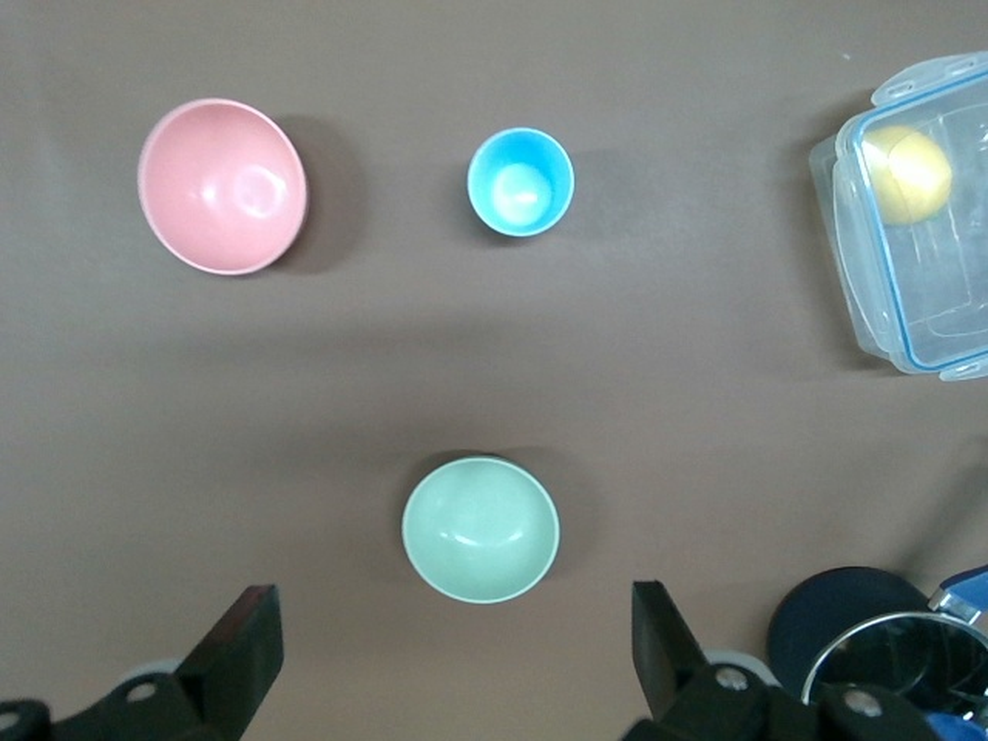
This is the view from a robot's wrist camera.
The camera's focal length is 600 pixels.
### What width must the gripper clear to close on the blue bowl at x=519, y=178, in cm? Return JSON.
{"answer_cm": 8.1}

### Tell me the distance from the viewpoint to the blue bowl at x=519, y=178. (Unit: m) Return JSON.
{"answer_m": 0.500}

